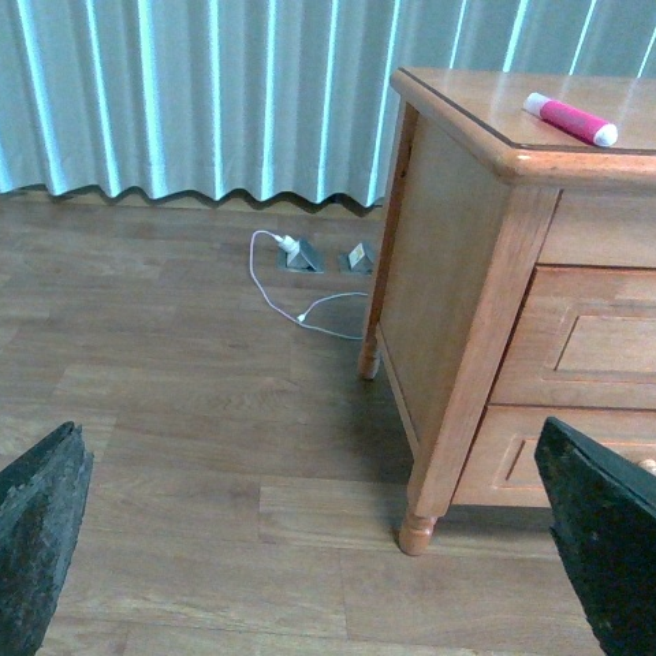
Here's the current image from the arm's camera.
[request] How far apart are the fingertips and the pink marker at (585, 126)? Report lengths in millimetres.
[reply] 419 millimetres
